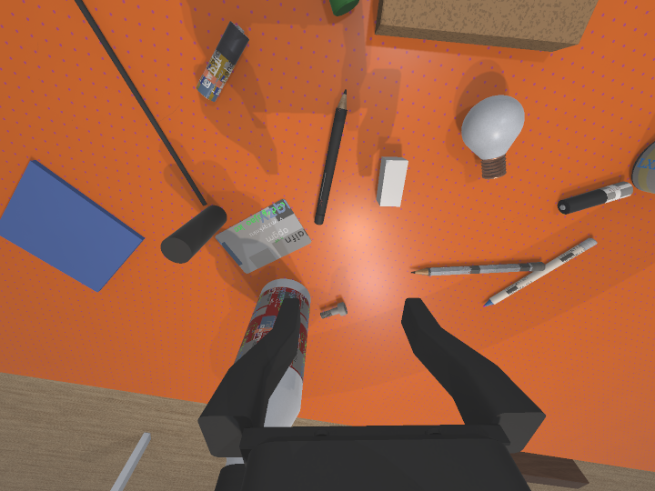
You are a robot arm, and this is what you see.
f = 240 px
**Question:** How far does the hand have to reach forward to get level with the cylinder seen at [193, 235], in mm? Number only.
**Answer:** 60

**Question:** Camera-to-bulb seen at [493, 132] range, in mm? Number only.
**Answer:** 165

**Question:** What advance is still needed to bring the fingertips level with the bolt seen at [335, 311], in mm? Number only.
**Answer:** 111

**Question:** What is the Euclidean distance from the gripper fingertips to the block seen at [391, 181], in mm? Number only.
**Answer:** 118

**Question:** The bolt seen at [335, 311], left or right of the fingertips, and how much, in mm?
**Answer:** 3 to the left

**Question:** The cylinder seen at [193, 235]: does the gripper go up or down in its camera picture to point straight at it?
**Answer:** up

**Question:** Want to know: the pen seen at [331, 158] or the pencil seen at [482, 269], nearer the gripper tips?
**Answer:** pen

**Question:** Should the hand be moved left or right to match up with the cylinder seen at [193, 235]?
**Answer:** left

